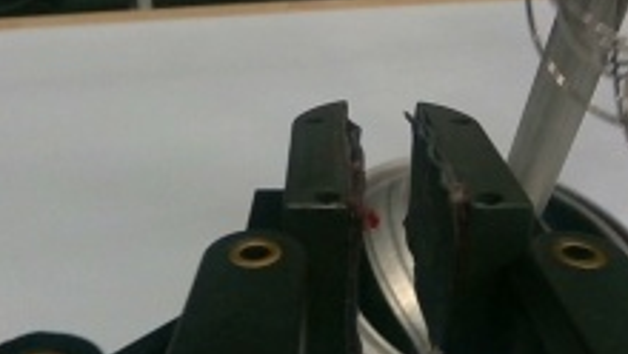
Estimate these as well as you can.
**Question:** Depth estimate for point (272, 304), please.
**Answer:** Approximately 6.4 centimeters.

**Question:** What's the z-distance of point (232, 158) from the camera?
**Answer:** It's roughly 29.1 centimeters from the lens.

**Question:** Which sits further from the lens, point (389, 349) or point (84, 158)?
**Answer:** Point (84, 158) is further.

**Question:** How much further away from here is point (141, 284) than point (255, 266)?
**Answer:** 15.9 centimeters more distance.

